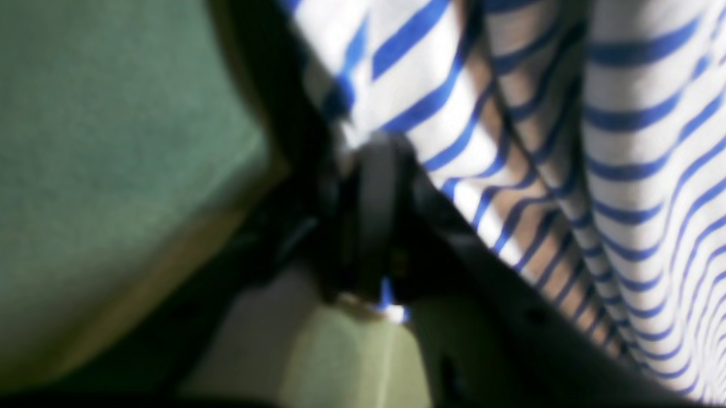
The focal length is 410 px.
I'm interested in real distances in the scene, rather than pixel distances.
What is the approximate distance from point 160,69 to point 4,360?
0.072 metres

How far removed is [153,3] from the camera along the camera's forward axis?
8.5cm

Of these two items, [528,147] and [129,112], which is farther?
[528,147]

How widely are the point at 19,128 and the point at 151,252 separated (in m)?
0.037

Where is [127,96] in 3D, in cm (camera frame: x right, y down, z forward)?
(-5.1, -2.4, 8.7)

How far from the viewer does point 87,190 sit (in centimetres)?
8.8

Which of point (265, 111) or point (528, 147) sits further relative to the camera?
point (528, 147)

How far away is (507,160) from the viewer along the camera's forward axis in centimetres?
13.3

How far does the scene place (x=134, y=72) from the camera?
8.7cm

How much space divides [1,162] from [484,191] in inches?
4.97

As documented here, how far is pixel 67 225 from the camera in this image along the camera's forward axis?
8.8 cm

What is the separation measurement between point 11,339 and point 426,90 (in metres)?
0.113

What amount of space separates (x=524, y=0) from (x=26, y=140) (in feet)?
0.411

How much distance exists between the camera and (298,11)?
8.9cm

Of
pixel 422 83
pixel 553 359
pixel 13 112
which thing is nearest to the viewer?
pixel 553 359

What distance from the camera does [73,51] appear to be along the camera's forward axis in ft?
0.267

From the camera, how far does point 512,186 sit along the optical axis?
139 millimetres

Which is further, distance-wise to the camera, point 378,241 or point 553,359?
point 378,241

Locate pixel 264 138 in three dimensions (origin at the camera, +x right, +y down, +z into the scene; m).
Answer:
(-0.025, -0.017, 0.103)

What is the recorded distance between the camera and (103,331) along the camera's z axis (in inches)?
3.80

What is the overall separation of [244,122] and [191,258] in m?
0.036

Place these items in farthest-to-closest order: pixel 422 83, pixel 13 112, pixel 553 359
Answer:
pixel 422 83 → pixel 13 112 → pixel 553 359

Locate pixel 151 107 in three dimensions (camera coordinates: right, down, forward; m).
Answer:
(-0.047, -0.022, 0.090)
